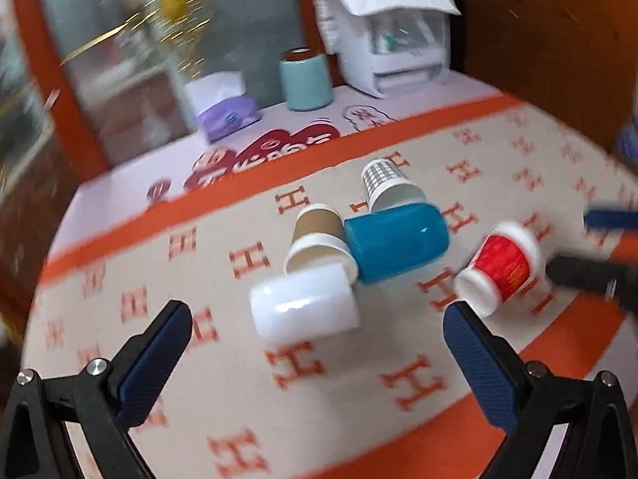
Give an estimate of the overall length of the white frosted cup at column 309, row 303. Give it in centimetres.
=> Approx. 8.9 cm
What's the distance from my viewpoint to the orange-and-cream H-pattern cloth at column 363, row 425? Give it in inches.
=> Approx. 8.2 in
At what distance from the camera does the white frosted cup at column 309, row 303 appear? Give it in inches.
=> Approx. 9.8 in
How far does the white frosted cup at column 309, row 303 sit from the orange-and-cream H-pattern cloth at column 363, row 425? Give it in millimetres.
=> Approx. 119 mm
